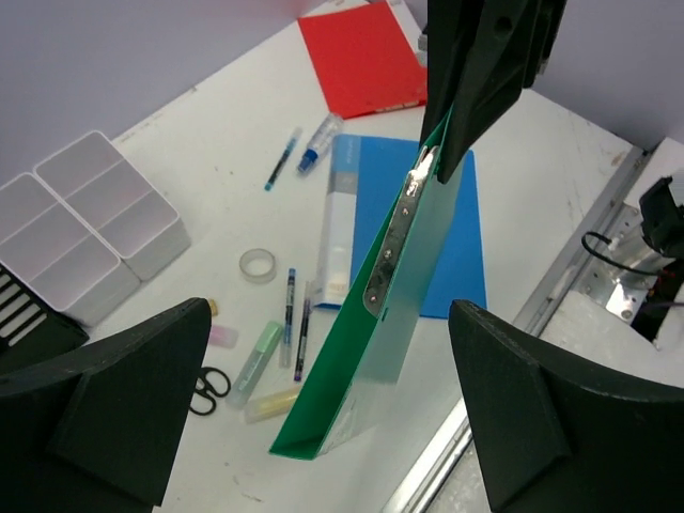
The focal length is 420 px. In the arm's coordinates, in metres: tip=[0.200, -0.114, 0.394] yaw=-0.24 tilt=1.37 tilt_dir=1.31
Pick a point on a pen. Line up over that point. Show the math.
Pen: pixel (307, 299)
Going straight down, the gripper lands at: (319, 431)
Gap right in the image ~ -0.022 m
Gap up in the image ~ 0.173 m
Image right, in the arm's axes = (cos(yaw), sin(yaw)) = (cos(-0.24), sin(-0.24)) = (0.971, -0.238)
Image up, in the arm's axes = (-sin(yaw), cos(yaw)) = (0.238, 0.971)
Move = gap right * image right + gap up * image up = -0.022 * (0.971, -0.238) + 0.173 * (0.238, 0.971) = (0.020, 0.173) m
Target = tip + move = (0.200, -0.114) + (0.020, 0.173) = (0.220, 0.059) m
Distance to move = sqrt(0.020**2 + 0.173**2) = 0.174 m
Lined up before moving (within 0.02 m)? 0.174 >= 0.02, so no
